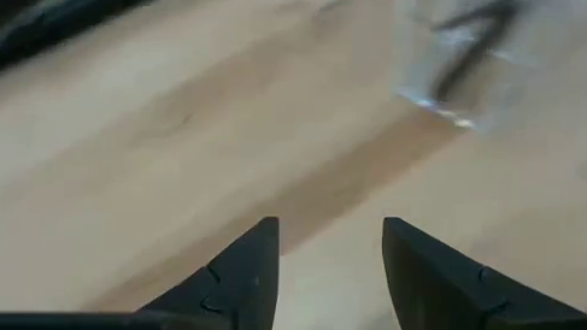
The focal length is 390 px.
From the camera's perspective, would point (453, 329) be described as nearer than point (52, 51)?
Yes

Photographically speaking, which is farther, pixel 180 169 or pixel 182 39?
pixel 182 39

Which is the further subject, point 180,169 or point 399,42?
point 399,42

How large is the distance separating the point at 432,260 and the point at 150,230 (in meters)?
0.158

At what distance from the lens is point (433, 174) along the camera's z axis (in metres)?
0.195

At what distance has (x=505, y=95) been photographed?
214mm

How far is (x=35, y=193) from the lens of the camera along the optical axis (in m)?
0.220

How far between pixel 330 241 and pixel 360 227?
0.052ft

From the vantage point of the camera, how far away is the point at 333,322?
164 millimetres

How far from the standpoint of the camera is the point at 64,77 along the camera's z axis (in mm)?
268

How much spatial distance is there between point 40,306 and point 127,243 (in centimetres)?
4.7

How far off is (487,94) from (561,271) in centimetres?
10.0

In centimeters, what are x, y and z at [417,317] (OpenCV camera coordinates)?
(2.7, 3.3, 8.2)

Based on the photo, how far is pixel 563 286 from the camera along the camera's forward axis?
0.524ft

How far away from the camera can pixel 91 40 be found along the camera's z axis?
0.939 feet

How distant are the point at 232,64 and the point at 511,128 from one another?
0.169 meters

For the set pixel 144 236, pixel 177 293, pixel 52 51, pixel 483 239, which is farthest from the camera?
pixel 52 51

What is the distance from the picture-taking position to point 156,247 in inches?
7.60

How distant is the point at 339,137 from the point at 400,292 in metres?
0.130

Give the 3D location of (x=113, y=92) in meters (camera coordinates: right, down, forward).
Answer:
(-0.117, -0.048, 0.255)

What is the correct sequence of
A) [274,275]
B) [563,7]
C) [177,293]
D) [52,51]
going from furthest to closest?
[52,51] > [563,7] > [274,275] > [177,293]

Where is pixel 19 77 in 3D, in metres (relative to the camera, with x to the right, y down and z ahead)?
(-0.192, -0.061, 0.274)

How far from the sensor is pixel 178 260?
7.40 inches
